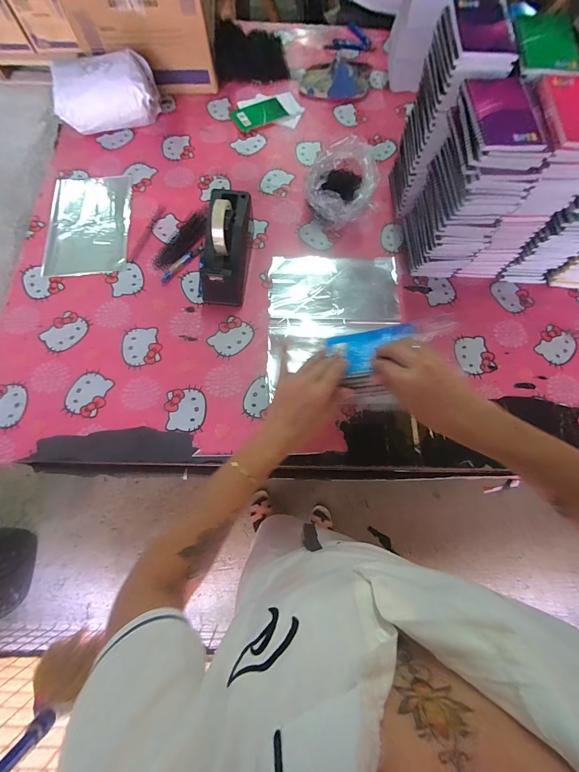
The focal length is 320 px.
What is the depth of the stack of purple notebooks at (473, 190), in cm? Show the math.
Opposite edges: (519, 79), (428, 277)
Real size ≈ 37.6 cm
Size in pixels = sqrt((519 - 428)^2 + (277 - 79)^2) = 218 px
Distance = focal length * real size / size in pixels = 320 * 37.6 / 218 = 55.2 cm
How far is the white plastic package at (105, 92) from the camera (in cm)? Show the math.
Opposite edges: (53, 104), (157, 87)
Real size ≈ 23.7 cm
Size in pixels = sqrt((157 - 53)^2 + (104 - 87)^2) = 105 px
Distance = focal length * real size / size in pixels = 320 * 23.7 / 105 = 72.2 cm
